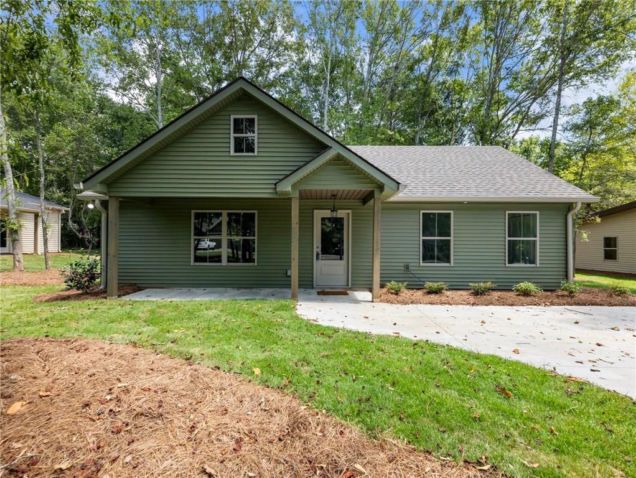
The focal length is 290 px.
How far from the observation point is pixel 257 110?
8039 millimetres

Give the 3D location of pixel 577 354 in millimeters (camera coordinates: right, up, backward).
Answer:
(3670, -1635, -4129)

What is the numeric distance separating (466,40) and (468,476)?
24.9 m

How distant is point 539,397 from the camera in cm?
296

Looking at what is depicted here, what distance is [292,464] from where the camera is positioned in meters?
2.09

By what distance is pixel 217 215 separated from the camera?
9.38 metres

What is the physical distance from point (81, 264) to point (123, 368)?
22.3 feet

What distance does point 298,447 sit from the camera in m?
2.22

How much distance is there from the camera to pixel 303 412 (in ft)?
8.57

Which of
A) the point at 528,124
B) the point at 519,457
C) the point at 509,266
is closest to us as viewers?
the point at 519,457

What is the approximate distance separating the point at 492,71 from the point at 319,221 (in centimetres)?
1860

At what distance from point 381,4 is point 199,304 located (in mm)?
22421

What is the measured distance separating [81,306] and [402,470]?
7254mm

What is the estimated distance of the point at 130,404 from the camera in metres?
2.60

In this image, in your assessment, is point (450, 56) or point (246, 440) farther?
point (450, 56)

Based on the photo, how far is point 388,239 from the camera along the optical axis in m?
9.34

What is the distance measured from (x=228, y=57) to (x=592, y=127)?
23612 mm

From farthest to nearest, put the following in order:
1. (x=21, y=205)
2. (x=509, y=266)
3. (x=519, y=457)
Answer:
(x=21, y=205) > (x=509, y=266) > (x=519, y=457)

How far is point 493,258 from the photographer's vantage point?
923 centimetres

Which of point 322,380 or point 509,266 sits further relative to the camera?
point 509,266

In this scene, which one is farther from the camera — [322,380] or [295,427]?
[322,380]

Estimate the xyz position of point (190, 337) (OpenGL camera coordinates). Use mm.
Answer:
(-1952, -1513, -4473)

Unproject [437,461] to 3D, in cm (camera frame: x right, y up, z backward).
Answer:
(87, -162, -213)
